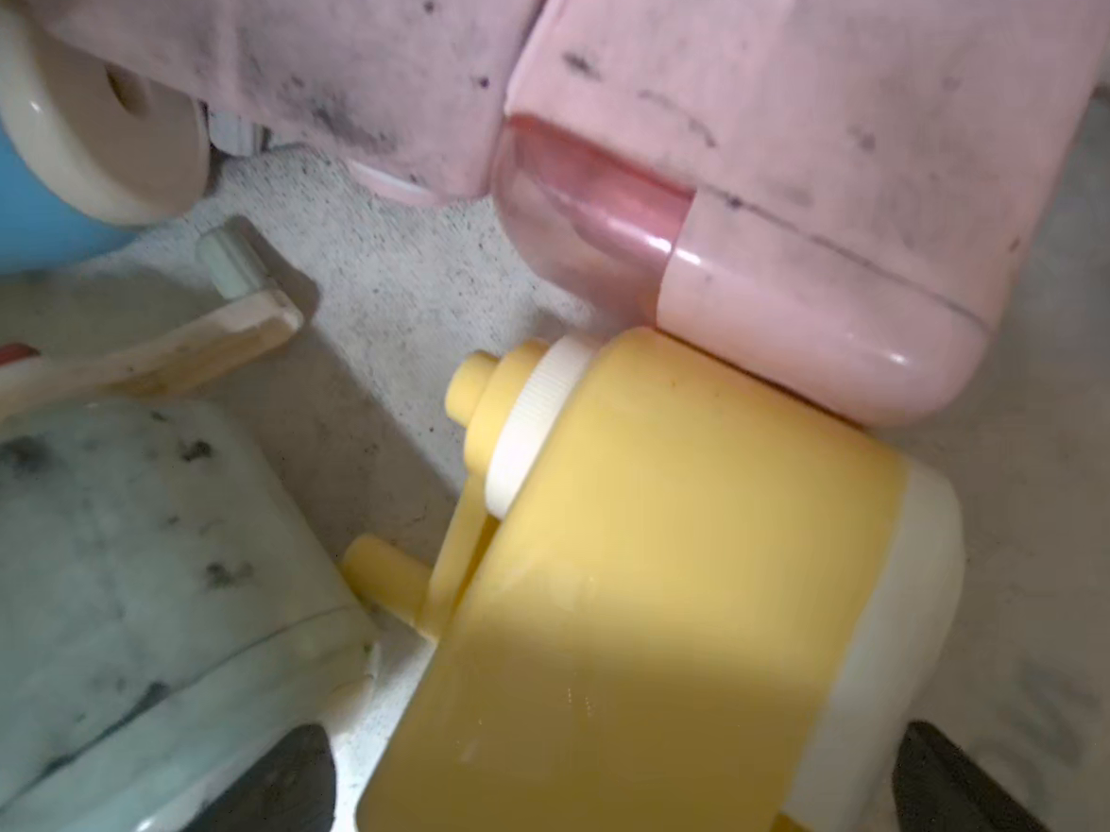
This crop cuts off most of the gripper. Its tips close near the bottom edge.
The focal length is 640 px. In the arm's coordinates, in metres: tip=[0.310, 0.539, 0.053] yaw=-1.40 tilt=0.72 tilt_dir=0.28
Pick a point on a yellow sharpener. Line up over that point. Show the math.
Yellow sharpener: pixel (640, 613)
Where the gripper would land: (637, 736)
Error right in the image ~ 0.003 m
Error up in the image ~ 0.024 m
Image right, in the arm's axes = (cos(yaw), sin(yaw)) = (cos(-1.40), sin(-1.40)) = (0.170, -0.985)
Image up, in the arm's axes = (-sin(yaw), cos(yaw)) = (0.985, 0.170)
Move = error right * image right + error up * image up = 0.003 * (0.170, -0.985) + 0.024 * (0.985, 0.170) = (0.024, 0.001) m
Goal = tip + move = (0.310, 0.539) + (0.024, 0.001) = (0.334, 0.540) m
Distance to move = sqrt(0.024**2 + 0.001**2) = 0.024 m
Lined up before moving (within 0.02 m)? 0.024 >= 0.02, so no
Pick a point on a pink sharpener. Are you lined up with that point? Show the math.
Pink sharpener: pixel (805, 160)
Where the gripper would land: (637, 736)
Error right in the image ~ 0.025 m
Error up in the image ~ 0.077 m
Image right, in the arm's axes = (cos(yaw), sin(yaw)) = (cos(-1.40), sin(-1.40)) = (0.170, -0.985)
Image up, in the arm's axes = (-sin(yaw), cos(yaw)) = (0.985, 0.170)
Move = error right * image right + error up * image up = 0.025 * (0.170, -0.985) + 0.077 * (0.985, 0.170) = (0.080, -0.012) m
Goal = tip + move = (0.310, 0.539) + (0.080, -0.012) = (0.390, 0.527) m
Distance to move = sqrt(0.080**2 + (-0.012)**2) = 0.081 m
Lined up (within 0.02 m)? 0.081 >= 0.02, so no
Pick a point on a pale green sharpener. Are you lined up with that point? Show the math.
Pale green sharpener: pixel (21, 599)
Where the gripper would land: (637, 736)
Error right in the image ~ -0.080 m
Error up in the image ~ 0.025 m
Image right, in the arm's axes = (cos(yaw), sin(yaw)) = (cos(-1.40), sin(-1.40)) = (0.170, -0.985)
Image up, in the arm's axes = (-sin(yaw), cos(yaw)) = (0.985, 0.170)
Move = error right * image right + error up * image up = -0.080 * (0.170, -0.985) + 0.025 * (0.985, 0.170) = (0.011, 0.083) m
Goal = tip + move = (0.310, 0.539) + (0.011, 0.083) = (0.321, 0.622) m
Distance to move = sqrt(0.011**2 + 0.083**2) = 0.084 m
Lined up (within 0.02 m)? 0.084 >= 0.02, so no
